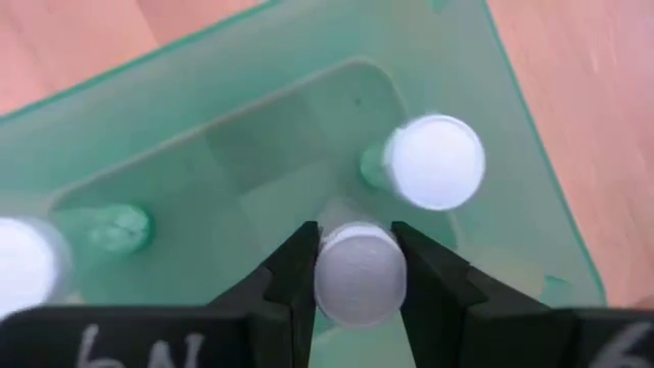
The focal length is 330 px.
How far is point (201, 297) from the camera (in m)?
0.15
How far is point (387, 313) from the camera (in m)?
0.09
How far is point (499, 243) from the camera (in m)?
0.16
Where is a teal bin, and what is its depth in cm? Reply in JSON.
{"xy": [217, 134], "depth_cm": 15.0}
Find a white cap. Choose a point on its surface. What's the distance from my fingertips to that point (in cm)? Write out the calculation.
Where the fingertips would meet: at (358, 240), depth: about 10.9 cm
White cap: at (434, 162), depth: about 9.3 cm
Ahead = object depth - fingertip depth = 9.3 - 10.9 = -1.6 cm
Right of the fingertips: about 2.0 cm
Down from the fingertips: about -2.5 cm
Straight-line distance = sqrt(ahead^2 + right^2 + down^2) = sqrt((-1.6)^2 + 2.0^2 + (-2.5)^2) = 3.6 cm
